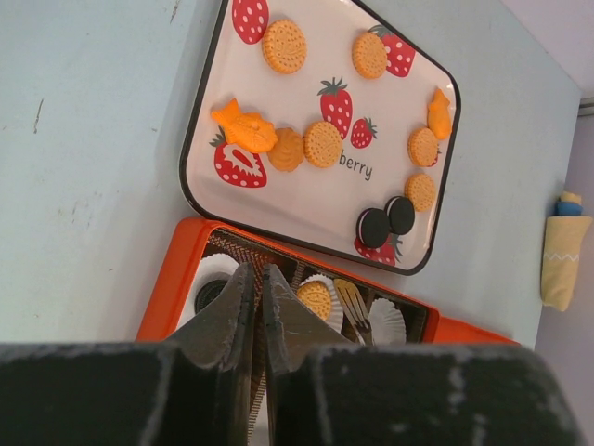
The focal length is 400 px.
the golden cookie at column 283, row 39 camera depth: 14.6 in.
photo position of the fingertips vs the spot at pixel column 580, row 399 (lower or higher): Higher.
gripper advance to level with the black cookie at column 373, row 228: 8.0 in.
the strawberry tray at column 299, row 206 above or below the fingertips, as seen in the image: Above.
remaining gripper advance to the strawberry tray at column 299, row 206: 7.6 in.
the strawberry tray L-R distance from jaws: 1.6 in to the right.
